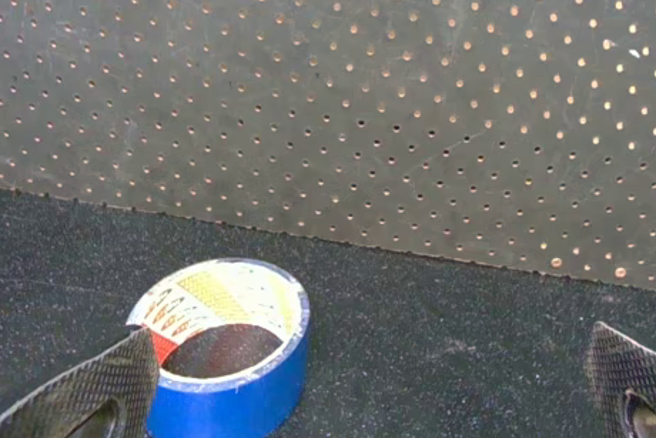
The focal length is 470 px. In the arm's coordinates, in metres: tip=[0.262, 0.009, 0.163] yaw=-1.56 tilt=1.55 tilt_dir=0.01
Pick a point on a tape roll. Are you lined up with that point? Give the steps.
Tape roll: pixel (223, 341)
Where the gripper would land if it went straight down: below the image
Error right in the image ≈ -0.076 m
Error up in the image ≈ 0.129 m
Image right, in the arm's axes = (cos(yaw), sin(yaw)) = (cos(-1.56), sin(-1.56)) = (0.011, -1.000)
Image up, in the arm's axes = (-sin(yaw), cos(yaw)) = (1.000, 0.011)
Move = error right * image right + error up * image up = -0.076 * (0.011, -1.000) + 0.129 * (1.000, 0.011) = (0.128, 0.077) m
Target = tip + move = (0.262, 0.009) + (0.128, 0.077) = (0.390, 0.086) m
Length of the move = sqrt(0.128^2 + 0.077^2) = 0.149 m
Lined up (within 0.02 m)? 0.149 >= 0.02, so no
